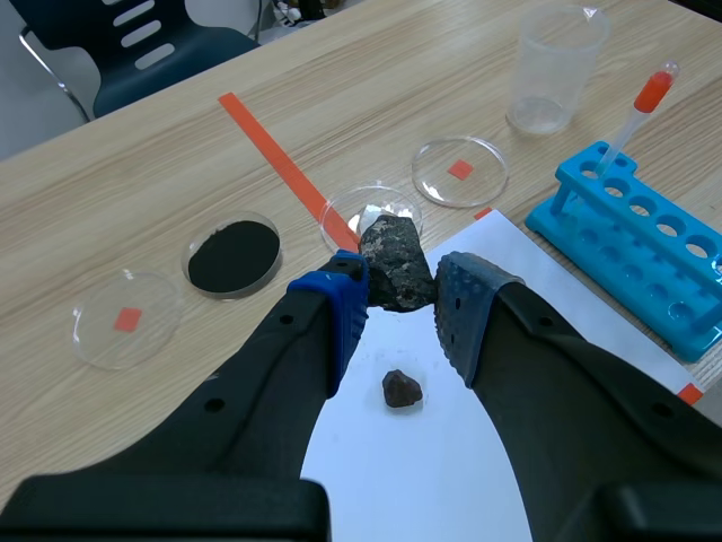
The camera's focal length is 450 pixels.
Quick one: the white sheet at (417, 475) or the mineral at (394, 263), which is farther out from the camera? Use a full sentence. -> Measured from the camera, the farther of the mineral at (394, 263) and the white sheet at (417, 475) is the white sheet.
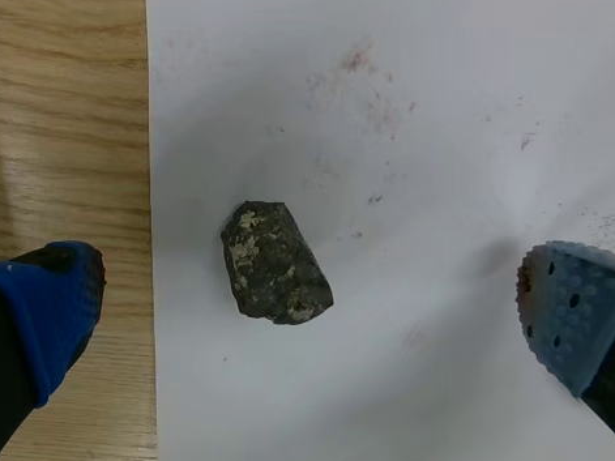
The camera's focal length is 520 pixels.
Quick one: pixel (481, 196) or pixel (558, 422), which is farther out from the camera? Use a full sentence. -> Measured from the camera, the farther of pixel (558, 422) and pixel (481, 196) is pixel (558, 422).
